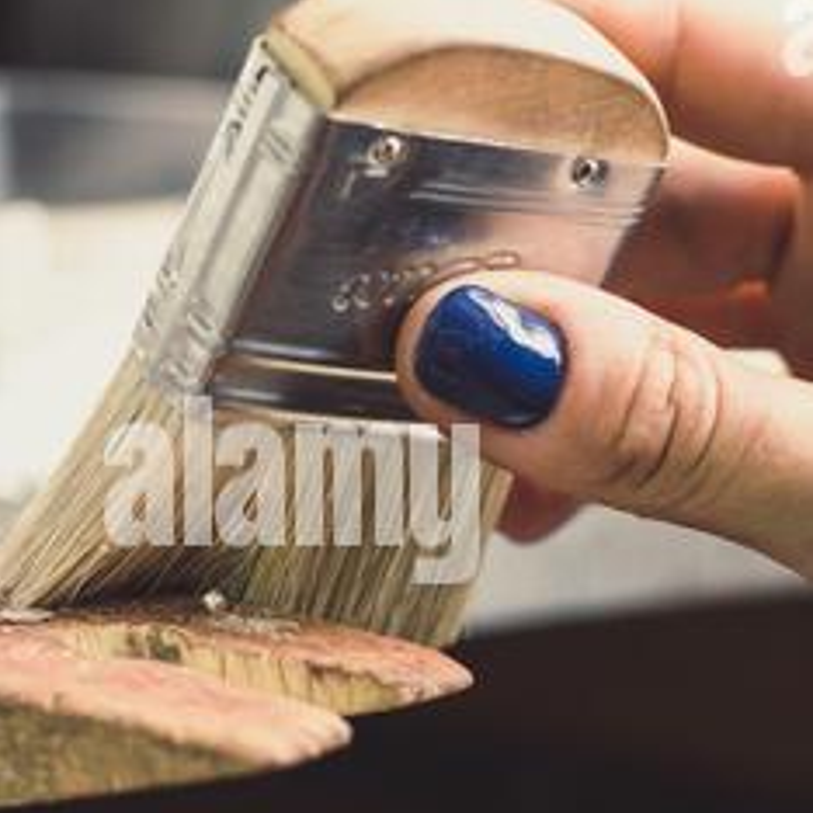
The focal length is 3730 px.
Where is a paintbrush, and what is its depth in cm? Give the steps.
Position in the image: (331, 293)
Edge pixels: (137, 592), (533, 1)
Span in pixels = sqrt((533 - 137)**2 + (592 - 1)**2) = 711 px
Real span ~ 8.2 cm
Depth = focal length * real span / span in pixels = 3730 * 8.2 / 711 = 43.0 cm
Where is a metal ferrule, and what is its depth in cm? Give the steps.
Position in the image: (352, 244)
Edge pixels: (144, 314), (658, 168)
Span in pixels = sqrt((658 - 144)**2 + (314 - 168)**2) = 534 px
Real span ~ 6.1 cm
Depth = focal length * real span / span in pixels = 3730 * 6.1 / 534 = 42.6 cm
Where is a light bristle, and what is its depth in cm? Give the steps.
Position in the image: (241, 575)
Edge pixels: (29, 505), (467, 588)
Span in pixels = sqrt((467 - 29)**2 + (588 - 505)**2) = 446 px
Real span ~ 5.5 cm
Depth = focal length * real span / span in pixels = 3730 * 5.5 / 446 = 46.0 cm
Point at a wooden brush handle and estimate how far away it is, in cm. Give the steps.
Position in the image: (467, 64)
Edge pixels: (272, 22), (661, 112)
Span in pixels = sqrt((661 - 272)**2 + (112 - 22)**2) = 399 px
Real span ~ 4.4 cm
Depth = focal length * real span / span in pixels = 3730 * 4.4 / 399 = 41.1 cm
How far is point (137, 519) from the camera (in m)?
0.449
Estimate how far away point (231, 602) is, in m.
0.462
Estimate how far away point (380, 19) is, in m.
0.411
